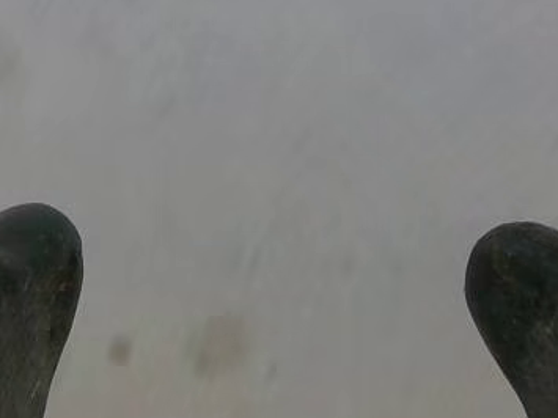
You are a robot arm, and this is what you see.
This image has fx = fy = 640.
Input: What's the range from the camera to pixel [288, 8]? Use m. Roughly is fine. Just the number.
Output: 0.23
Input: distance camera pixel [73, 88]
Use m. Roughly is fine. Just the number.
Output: 0.24
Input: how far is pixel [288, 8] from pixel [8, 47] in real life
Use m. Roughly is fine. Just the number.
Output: 0.11
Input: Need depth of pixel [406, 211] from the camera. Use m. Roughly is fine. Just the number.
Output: 0.25
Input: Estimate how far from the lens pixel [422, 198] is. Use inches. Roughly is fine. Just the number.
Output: 10
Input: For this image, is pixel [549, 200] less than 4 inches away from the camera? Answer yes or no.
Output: No.
